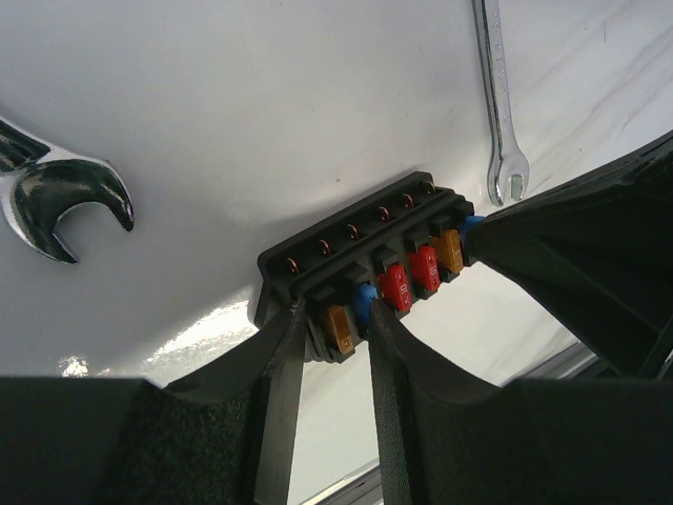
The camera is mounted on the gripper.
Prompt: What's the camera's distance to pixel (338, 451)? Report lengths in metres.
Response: Depth: 0.214 metres.

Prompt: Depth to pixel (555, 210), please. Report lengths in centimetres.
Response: Estimated at 13.4 centimetres.

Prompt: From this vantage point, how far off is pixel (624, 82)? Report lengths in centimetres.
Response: 31.0 centimetres.

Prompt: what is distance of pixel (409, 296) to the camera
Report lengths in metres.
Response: It's roughly 0.164 metres from the lens.

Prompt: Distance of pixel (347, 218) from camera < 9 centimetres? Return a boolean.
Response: False

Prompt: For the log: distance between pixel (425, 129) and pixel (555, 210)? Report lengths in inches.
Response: Somewhere around 3.4 inches.

